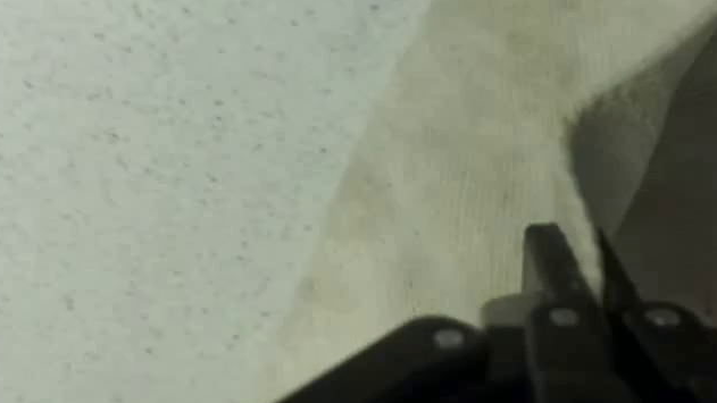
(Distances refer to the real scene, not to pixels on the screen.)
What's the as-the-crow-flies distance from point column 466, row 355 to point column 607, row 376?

approximately 2.1 centimetres

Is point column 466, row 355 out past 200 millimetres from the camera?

nope

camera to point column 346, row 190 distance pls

approximately 26.0 centimetres

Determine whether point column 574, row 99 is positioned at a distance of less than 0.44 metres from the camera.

yep

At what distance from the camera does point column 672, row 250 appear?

approximately 23.6 centimetres

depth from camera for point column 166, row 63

approximately 26.4 centimetres

